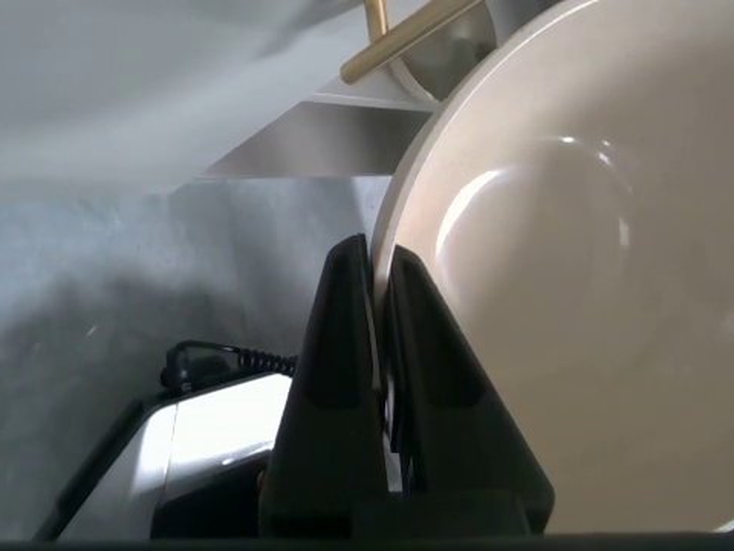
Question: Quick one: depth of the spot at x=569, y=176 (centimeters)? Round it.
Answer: Somewhere near 18 cm.

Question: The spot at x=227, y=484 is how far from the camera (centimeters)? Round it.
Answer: Looks like 52 cm.

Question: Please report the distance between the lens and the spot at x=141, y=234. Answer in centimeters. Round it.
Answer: 68 cm.

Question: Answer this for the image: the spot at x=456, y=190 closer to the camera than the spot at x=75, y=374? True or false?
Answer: true

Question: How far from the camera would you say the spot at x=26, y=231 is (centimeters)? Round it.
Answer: Close to 59 cm.

